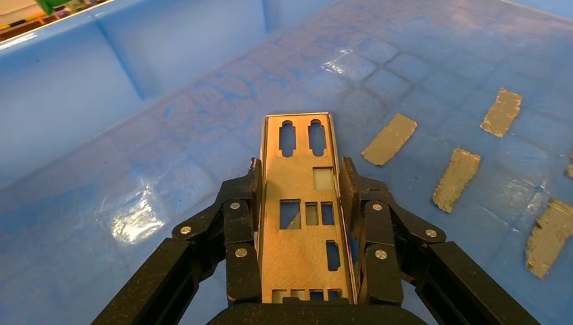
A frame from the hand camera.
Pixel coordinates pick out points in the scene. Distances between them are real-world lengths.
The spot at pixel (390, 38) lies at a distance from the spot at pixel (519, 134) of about 155mm.
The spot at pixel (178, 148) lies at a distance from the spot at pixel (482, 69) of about 271mm.
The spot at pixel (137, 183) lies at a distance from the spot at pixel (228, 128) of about 81mm.
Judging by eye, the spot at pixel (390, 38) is 302mm from the camera.
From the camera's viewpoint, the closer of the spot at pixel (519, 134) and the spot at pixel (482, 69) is the spot at pixel (519, 134).
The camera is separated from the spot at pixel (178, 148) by 239mm.
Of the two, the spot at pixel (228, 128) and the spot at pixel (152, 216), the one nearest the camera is the spot at pixel (152, 216).
